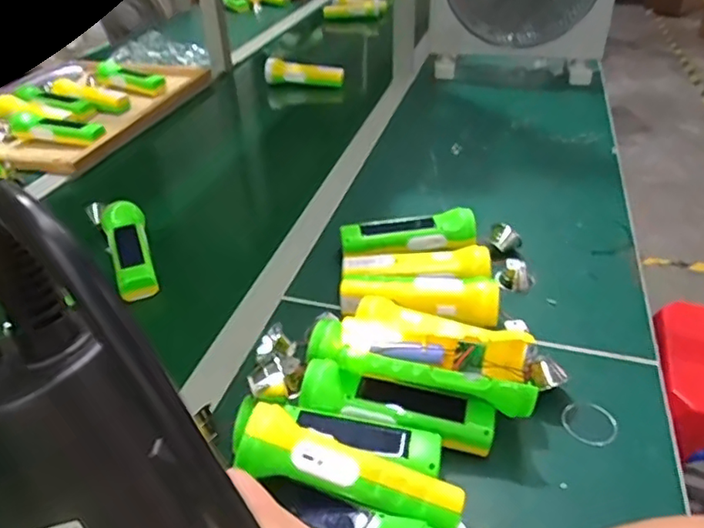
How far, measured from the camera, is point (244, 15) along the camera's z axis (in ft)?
6.733

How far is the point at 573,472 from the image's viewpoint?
1.572 ft

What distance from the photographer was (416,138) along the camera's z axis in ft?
3.385

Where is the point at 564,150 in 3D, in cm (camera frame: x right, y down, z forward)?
(35.5, -19.0, 98.0)

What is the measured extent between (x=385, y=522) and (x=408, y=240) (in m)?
0.374

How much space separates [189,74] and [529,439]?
3.947 feet

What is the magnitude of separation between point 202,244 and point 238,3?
899mm

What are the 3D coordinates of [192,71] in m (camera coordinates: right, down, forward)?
(-0.379, -0.460, 1.396)

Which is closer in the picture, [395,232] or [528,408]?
[528,408]

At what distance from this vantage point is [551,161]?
37.03 inches

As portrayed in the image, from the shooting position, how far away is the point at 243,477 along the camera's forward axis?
0.652 feet

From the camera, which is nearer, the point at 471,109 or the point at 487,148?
the point at 487,148

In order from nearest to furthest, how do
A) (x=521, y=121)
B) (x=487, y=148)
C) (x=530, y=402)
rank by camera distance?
(x=530, y=402) < (x=487, y=148) < (x=521, y=121)

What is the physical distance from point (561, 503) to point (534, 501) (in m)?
0.021

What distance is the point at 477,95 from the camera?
1296mm

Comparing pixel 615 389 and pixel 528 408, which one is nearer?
pixel 528 408

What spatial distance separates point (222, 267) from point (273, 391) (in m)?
1.310

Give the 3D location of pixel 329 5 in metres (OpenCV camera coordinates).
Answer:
(-0.077, -0.881, 1.991)

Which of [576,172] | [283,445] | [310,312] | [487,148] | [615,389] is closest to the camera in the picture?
[283,445]

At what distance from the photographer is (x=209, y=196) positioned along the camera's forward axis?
1.690 metres

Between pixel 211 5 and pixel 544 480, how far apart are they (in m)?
1.281

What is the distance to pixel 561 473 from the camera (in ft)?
1.567

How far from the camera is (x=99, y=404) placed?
131mm
